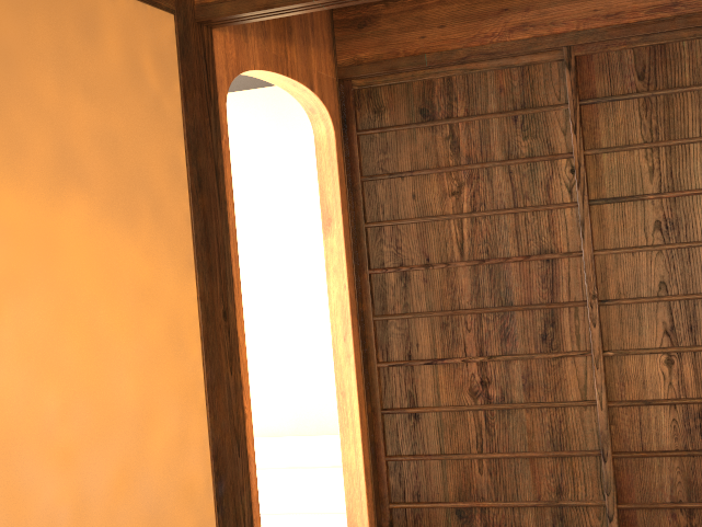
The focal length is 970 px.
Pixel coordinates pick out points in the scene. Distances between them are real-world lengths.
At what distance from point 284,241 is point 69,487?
16.7 ft

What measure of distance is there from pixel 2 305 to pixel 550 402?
91.0 inches

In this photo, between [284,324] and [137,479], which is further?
[284,324]

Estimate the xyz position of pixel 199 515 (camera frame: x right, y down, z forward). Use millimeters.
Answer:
(-410, 686, 2717)

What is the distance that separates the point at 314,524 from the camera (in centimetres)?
478

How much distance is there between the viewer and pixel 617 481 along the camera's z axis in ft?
12.0

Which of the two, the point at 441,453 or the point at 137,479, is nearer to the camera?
the point at 137,479

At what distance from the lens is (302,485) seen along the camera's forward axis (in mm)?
5608

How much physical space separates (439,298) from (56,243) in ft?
6.51

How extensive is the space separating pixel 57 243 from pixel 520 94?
6.97 feet

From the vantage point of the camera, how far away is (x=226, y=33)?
308cm

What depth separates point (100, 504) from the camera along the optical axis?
7.58 ft

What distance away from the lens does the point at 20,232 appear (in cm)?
212

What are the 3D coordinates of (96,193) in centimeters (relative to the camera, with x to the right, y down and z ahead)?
(-61, -17, 238)

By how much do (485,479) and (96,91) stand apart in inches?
89.3

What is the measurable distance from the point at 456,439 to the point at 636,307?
2.97 feet

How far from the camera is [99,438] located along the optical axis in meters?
2.32

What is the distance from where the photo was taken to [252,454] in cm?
303

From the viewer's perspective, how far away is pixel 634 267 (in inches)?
142

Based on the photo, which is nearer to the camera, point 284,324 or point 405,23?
point 405,23

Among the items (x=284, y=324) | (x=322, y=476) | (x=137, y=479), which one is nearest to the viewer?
(x=137, y=479)

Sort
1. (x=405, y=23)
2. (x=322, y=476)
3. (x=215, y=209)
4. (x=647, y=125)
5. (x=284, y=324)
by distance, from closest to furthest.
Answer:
(x=215, y=209) → (x=647, y=125) → (x=405, y=23) → (x=322, y=476) → (x=284, y=324)

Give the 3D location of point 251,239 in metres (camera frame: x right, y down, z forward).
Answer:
(-0.74, -0.18, 7.36)
